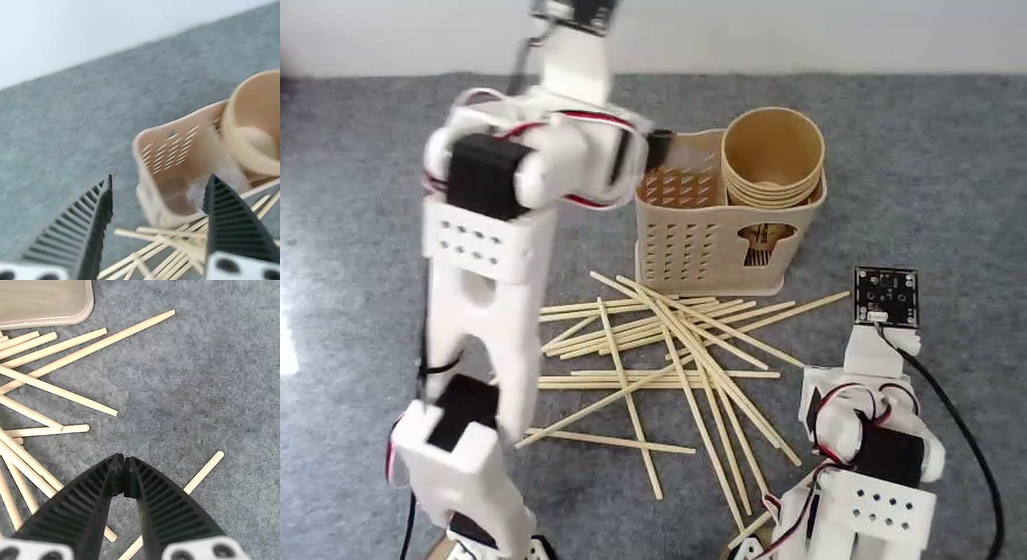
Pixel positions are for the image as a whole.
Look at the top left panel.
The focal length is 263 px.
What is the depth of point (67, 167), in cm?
36.5
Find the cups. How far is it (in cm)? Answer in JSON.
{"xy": [274, 119], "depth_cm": 24.3}
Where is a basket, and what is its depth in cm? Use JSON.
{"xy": [178, 170], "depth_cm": 34.6}
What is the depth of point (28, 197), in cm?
34.9
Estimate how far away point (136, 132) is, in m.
0.384
